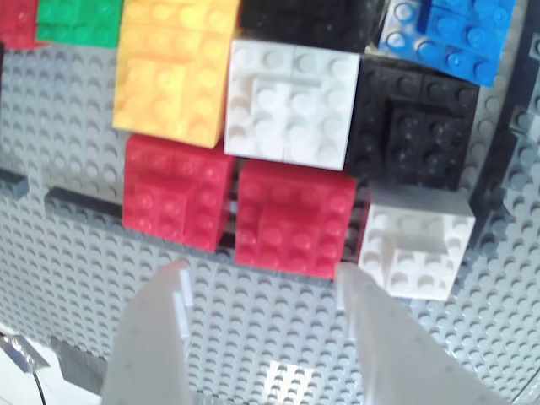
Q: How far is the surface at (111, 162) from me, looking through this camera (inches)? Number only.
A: 5.7
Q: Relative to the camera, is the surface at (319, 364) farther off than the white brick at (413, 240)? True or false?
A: True.
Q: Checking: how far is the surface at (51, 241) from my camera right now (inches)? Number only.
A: 6.6
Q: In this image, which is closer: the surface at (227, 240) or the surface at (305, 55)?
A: surface at (305, 55)
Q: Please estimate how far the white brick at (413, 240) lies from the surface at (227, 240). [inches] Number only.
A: 2.3
